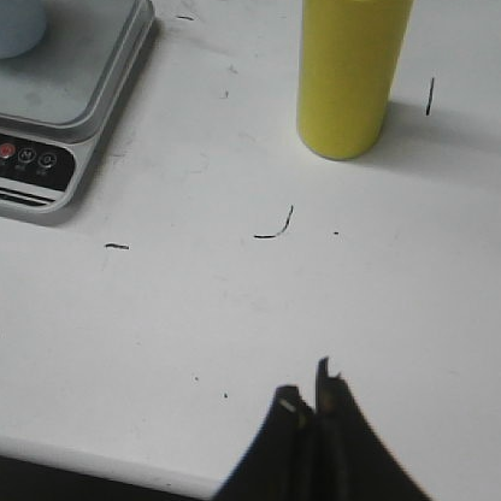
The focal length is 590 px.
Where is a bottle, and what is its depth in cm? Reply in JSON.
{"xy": [352, 36], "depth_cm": 34.3}
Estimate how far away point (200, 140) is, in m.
0.438
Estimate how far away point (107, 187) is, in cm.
41.6
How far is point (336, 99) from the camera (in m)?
0.392
